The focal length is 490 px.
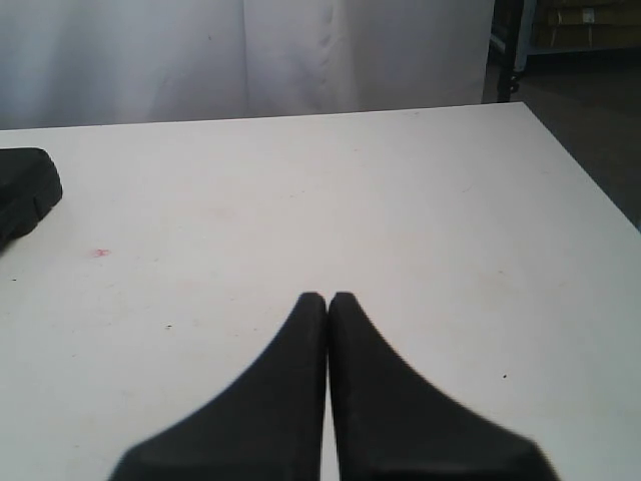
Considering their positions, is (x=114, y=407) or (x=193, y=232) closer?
(x=114, y=407)

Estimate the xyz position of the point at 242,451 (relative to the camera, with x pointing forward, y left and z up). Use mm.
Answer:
(54, 8, -25)

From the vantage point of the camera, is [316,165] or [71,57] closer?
[316,165]

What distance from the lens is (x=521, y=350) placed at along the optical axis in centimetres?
33.4

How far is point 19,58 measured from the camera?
30.19 inches

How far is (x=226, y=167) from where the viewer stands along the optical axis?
573mm

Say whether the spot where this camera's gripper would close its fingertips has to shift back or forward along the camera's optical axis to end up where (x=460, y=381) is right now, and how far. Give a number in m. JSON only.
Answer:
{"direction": "forward", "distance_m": 0.196}

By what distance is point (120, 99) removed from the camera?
80.3 cm

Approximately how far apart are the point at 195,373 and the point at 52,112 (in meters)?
0.65

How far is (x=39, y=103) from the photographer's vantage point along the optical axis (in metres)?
0.80

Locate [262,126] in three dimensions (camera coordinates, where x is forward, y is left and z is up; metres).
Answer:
(0.667, 0.076, 0.127)

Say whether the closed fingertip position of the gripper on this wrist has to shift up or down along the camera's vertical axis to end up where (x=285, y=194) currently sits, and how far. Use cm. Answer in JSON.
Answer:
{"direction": "up", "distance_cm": 6.1}

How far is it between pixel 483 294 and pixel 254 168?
0.30m

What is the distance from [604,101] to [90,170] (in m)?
2.83

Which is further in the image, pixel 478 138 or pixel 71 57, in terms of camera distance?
pixel 71 57

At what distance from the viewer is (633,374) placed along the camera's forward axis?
0.31 metres

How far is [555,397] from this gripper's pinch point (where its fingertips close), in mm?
243

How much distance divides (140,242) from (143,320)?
10.6cm

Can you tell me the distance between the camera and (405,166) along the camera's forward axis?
0.56 metres

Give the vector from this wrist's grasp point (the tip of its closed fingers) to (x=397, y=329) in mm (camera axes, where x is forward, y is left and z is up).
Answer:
(234, -54, -44)

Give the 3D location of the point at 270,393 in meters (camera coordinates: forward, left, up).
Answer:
(0.073, 0.007, -0.025)

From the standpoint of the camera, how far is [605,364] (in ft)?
1.05

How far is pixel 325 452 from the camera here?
282mm

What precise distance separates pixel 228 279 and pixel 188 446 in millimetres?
359

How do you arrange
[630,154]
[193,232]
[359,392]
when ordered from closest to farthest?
[359,392], [193,232], [630,154]

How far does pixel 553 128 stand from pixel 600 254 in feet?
7.46

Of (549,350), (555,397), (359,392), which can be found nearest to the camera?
(359,392)
